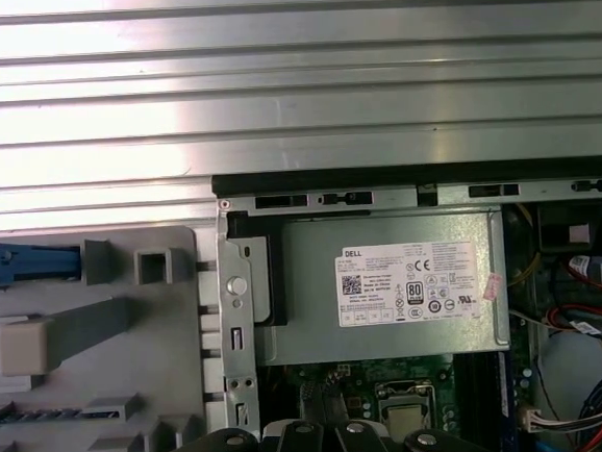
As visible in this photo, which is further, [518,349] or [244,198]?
[518,349]

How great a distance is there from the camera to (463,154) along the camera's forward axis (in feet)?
1.274

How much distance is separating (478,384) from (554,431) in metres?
0.064

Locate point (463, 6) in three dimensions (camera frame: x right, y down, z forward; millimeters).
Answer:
(155, -209, 397)

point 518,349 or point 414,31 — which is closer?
point 518,349

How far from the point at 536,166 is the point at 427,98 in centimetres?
19.5

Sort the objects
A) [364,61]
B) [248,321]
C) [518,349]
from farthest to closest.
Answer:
1. [364,61]
2. [518,349]
3. [248,321]

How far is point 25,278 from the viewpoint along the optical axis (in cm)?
26.7

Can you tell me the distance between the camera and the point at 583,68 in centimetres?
39.6

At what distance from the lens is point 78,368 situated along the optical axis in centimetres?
35.9

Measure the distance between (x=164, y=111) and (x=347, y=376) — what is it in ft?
0.951

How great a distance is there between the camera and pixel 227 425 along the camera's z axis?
7.80 inches

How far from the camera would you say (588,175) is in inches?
8.59

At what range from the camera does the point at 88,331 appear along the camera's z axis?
0.289 m

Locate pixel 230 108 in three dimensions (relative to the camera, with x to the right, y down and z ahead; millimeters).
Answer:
(-65, -108, 384)

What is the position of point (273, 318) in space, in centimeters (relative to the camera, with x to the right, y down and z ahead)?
(-1.4, 4.7, 20.8)

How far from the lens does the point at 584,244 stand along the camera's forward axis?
8.99 inches

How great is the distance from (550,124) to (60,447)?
0.537 m

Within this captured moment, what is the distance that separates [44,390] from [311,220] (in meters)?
0.309

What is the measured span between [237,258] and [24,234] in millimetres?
276

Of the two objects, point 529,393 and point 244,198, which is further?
point 529,393

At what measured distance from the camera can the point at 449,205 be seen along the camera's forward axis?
0.218 metres

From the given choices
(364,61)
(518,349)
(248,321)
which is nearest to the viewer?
(248,321)
